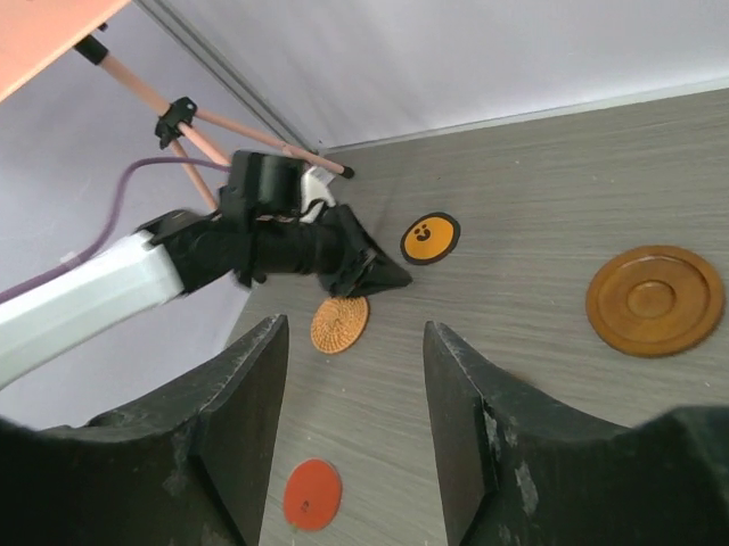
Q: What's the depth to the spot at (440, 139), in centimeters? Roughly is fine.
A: I'd say 76 centimeters.
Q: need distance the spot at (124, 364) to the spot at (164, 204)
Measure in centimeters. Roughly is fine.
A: Estimated: 27 centimeters.
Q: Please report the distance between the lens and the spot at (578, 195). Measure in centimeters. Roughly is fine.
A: It's roughly 55 centimeters from the lens.
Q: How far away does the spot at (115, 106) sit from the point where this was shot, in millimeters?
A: I'd say 743 millimeters.
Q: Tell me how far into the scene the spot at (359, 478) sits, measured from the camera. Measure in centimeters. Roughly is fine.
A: I'd estimate 54 centimeters.
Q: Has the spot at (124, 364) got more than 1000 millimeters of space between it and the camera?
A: no
